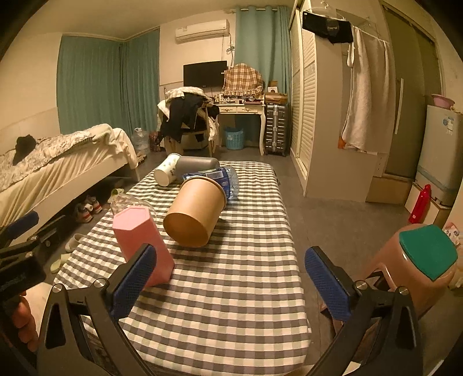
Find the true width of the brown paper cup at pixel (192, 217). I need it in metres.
0.071 m
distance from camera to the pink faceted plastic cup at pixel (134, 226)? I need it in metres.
0.166 m
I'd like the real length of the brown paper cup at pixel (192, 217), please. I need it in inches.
4.6 in
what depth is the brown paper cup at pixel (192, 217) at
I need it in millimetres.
230 mm
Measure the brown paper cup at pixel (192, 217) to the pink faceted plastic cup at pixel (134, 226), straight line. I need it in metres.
0.081 m
